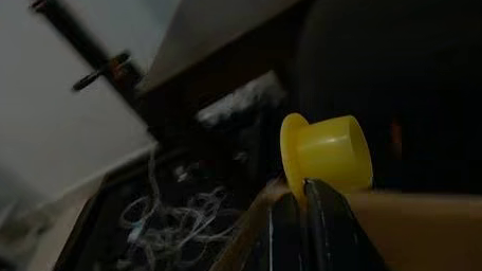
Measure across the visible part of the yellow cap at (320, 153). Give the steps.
True size ≈ 2.5 cm
Endpoints: (283, 161), (367, 144)
Size in the image = √((367 − 283)² + (161 − 144)²) = 86 px
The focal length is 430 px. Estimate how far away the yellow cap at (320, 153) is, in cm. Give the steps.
Depth = focal length × true size ÷ size in the image = 430 × 2.5 ÷ 86 = 12.5 cm
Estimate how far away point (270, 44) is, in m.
0.590
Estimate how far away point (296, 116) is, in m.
0.136
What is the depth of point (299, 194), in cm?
11.6
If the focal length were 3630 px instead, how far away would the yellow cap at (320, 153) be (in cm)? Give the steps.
Depth = focal length × true size ÷ size in the image = 3630 × 2.5 ÷ 86 = 105.5 cm
